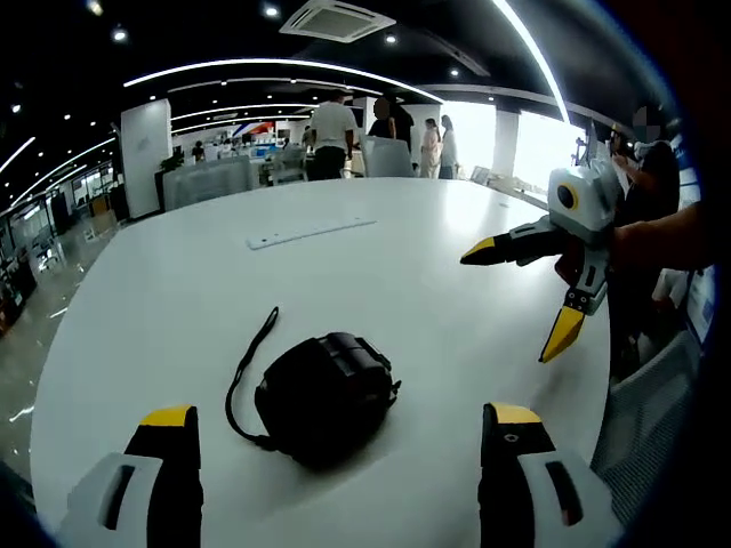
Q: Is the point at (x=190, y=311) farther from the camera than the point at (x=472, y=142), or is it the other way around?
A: point at (x=472, y=142)
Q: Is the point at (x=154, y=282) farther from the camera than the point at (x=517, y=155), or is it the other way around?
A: point at (x=517, y=155)
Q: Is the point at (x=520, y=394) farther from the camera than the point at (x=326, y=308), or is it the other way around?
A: point at (x=326, y=308)
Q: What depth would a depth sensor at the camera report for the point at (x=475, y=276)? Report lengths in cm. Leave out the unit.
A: 36.3
